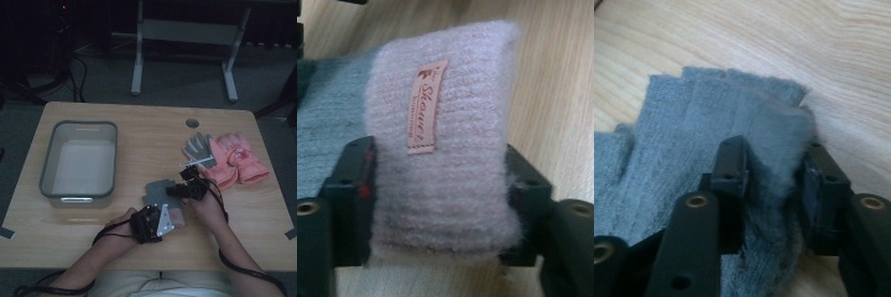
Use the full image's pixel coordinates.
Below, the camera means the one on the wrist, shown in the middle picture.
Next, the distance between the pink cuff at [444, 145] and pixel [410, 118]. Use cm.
~1.6 cm
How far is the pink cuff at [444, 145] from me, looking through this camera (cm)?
~9.0 cm
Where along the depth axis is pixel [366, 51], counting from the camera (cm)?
~15.7 cm
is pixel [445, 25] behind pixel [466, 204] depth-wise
Yes
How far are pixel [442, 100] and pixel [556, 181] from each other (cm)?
~5.2 cm
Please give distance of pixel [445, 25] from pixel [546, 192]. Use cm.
~11.4 cm
